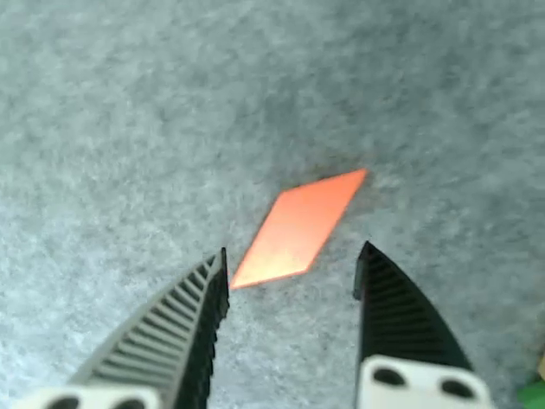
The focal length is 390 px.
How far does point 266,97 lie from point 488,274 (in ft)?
0.402

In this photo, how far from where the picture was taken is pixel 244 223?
7.15 inches

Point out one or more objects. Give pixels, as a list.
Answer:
- orange parallelogram (298, 228)

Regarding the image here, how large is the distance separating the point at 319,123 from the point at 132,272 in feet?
0.374

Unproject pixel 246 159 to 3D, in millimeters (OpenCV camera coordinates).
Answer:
(-11, -20, 174)

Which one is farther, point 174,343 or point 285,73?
point 285,73

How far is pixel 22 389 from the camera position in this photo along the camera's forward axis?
208 mm

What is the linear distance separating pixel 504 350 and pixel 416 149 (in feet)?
0.338

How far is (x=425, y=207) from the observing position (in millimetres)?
170

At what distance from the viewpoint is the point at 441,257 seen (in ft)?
0.573

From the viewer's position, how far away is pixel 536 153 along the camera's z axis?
0.162 metres

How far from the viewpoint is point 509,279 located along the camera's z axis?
0.572ft

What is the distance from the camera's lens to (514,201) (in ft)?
0.546

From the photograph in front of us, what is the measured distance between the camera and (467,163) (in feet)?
0.539

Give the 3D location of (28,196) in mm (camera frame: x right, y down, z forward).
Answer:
(-115, -4, 185)

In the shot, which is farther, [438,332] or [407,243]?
[407,243]

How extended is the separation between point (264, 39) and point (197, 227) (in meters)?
0.088
